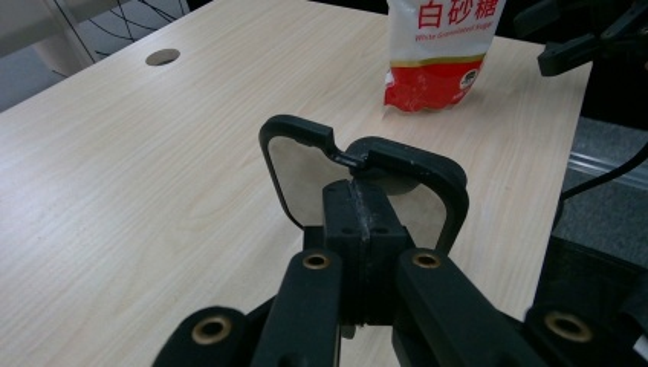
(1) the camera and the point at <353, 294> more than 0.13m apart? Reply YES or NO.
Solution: NO
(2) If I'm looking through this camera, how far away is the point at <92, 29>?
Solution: ~1.56m
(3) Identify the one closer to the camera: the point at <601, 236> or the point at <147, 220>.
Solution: the point at <147, 220>
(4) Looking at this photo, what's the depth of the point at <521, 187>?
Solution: ~0.29m
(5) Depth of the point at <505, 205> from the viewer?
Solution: ~0.28m
